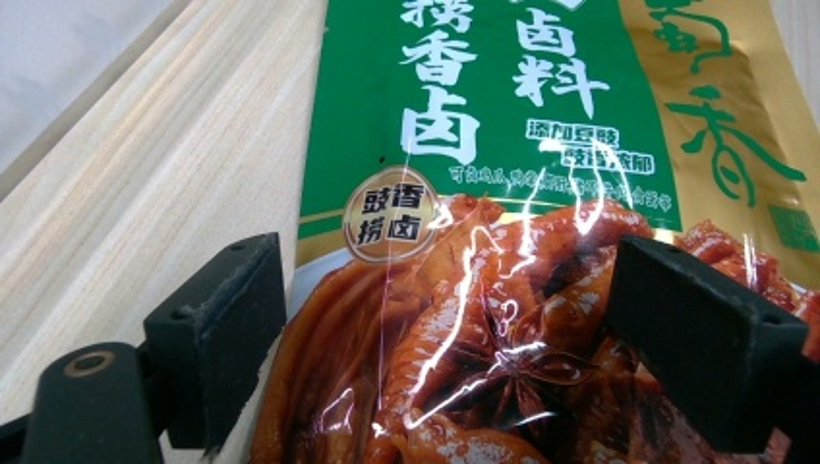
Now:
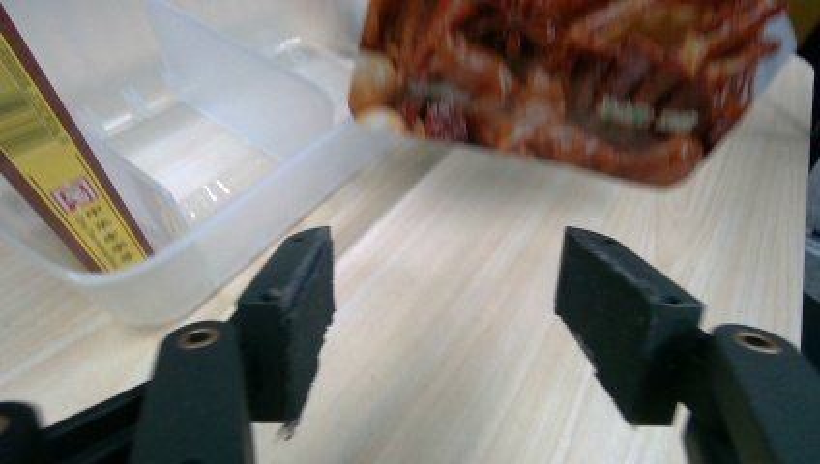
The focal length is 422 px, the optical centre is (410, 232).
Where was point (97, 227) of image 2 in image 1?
out of view
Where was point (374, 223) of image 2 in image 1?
[102, 237]
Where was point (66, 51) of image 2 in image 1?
out of view
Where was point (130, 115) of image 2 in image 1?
out of view
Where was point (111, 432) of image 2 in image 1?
on the gripper
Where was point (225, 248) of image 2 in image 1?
out of view
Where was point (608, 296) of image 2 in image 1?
on the gripper
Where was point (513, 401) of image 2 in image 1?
out of view
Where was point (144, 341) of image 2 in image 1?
out of view
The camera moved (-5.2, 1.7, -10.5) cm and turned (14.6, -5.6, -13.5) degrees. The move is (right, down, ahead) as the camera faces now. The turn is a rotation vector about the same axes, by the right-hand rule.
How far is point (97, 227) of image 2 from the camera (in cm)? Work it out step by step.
Same point in image 1: out of view, so can't triangulate
Depth ~ 15.2 cm
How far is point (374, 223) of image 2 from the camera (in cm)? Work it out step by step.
Same point in image 1: (102, 237)
Lens distortion: small
With the camera's turn undone = (102, 237) rotated by (-14.6, 5.6, 13.5) degrees = (152, 277)
Disparity in x = 152 - 374 = -222 px
Pixels from centre = 152 - 410 = -258 px
Depth = (focal length * move right - pixels from centre * move ahead) / disparity = (422 * (-5.2) - (-258) * (-10.5)) / (-222) = (-2194.4 - 2709) / (-222) = -4903.4 / (-222) = 22.1 cm
